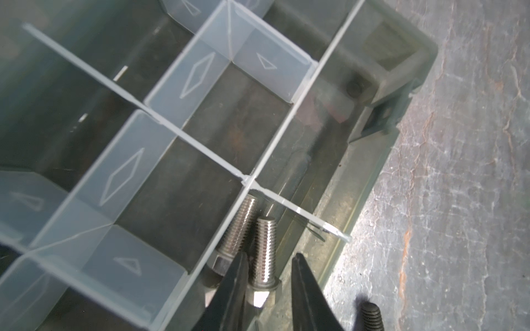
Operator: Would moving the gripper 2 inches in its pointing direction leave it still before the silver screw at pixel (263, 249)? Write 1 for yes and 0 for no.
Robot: 0
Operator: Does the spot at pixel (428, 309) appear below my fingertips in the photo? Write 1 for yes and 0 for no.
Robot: 1
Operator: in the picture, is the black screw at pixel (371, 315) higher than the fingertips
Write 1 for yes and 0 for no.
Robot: 0
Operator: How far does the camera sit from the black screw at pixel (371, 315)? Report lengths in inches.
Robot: 5.5 inches
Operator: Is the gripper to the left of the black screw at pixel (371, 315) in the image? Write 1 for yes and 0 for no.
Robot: 1
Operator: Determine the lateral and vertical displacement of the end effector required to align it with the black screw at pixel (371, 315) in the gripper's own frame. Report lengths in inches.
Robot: 3.1 inches to the right / 2.9 inches down
